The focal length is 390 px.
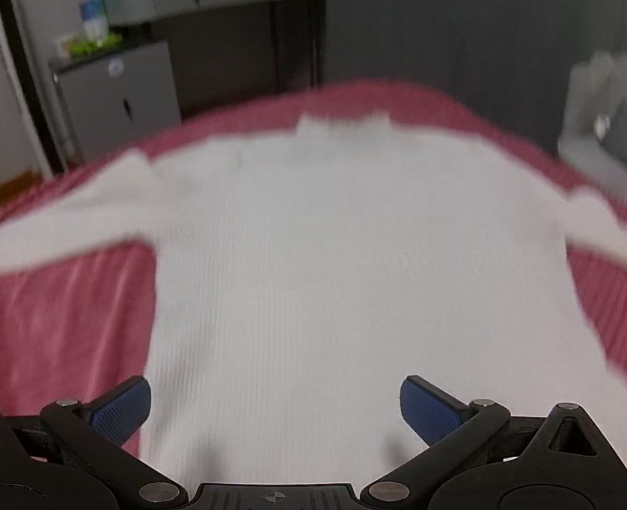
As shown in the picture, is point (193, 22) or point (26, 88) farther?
point (193, 22)

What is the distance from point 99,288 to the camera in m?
0.306

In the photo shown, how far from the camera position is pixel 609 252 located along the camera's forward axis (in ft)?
1.127

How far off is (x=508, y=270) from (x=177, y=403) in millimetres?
297

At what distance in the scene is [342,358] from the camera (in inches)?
10.46

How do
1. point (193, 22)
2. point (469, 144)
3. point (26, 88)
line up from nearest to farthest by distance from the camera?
point (469, 144)
point (26, 88)
point (193, 22)

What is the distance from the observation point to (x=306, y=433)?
22.9 cm

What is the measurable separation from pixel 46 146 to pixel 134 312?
50.38 inches

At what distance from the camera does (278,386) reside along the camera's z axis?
0.824 feet

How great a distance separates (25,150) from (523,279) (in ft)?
5.716

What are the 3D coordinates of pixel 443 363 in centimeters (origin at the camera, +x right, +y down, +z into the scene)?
(9.4, 7.6, 26.2)

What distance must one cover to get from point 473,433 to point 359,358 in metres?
0.189

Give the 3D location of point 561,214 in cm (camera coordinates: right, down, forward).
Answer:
(28.4, -5.1, 38.1)

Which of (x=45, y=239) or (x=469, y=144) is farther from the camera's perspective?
(x=469, y=144)

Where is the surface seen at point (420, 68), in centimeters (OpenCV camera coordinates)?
(40.1, -68.6, 128.2)

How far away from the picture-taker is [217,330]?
277 mm

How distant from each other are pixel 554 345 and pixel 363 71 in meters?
1.461

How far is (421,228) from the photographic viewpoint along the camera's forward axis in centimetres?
36.2

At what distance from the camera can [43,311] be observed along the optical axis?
0.940 feet

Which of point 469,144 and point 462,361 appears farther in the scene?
point 469,144

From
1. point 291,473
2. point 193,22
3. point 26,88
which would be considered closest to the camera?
point 291,473

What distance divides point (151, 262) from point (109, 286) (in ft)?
0.146

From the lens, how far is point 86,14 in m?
1.082
